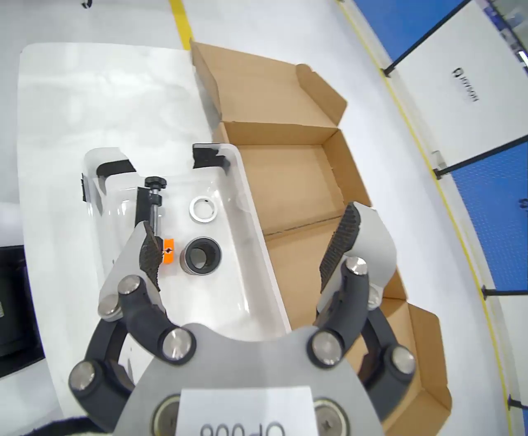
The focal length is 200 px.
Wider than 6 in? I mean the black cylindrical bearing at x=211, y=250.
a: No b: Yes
a
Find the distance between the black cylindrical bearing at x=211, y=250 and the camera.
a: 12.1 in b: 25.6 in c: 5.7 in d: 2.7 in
a
